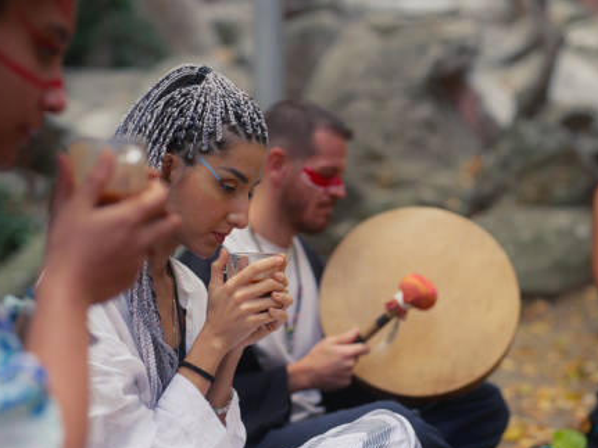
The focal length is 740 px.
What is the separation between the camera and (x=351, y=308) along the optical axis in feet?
9.83

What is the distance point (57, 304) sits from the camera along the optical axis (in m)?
1.20

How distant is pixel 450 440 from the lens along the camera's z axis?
10.2 ft

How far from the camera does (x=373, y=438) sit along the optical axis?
2186 millimetres

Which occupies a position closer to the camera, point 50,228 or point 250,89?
point 50,228

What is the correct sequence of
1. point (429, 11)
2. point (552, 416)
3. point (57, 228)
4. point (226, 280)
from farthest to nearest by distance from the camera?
point (429, 11) > point (552, 416) > point (226, 280) > point (57, 228)

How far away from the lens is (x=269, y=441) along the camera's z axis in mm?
2496

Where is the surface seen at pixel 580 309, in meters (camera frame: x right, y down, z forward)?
(2.33, 0.71, 6.09)

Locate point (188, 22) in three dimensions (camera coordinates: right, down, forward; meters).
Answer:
(-1.98, -3.59, 13.15)

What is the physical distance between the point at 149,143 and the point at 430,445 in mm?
1356

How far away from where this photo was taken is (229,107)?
7.04 feet

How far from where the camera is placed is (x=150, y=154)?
2.06 meters

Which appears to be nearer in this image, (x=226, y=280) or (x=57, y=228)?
(x=57, y=228)

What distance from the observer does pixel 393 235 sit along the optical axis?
315cm

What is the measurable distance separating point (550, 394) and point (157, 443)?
12.2 feet

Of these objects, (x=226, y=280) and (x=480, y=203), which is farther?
(x=480, y=203)

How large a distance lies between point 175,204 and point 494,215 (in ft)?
16.1

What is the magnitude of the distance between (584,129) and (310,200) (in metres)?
4.43

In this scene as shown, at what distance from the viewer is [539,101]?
24.4 feet

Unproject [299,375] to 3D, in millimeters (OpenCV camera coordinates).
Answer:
(0, 568, 2761)

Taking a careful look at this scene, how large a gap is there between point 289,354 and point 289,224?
0.56 metres

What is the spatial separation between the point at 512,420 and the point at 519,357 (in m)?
1.15

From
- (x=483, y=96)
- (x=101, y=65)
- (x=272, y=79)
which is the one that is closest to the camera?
(x=272, y=79)
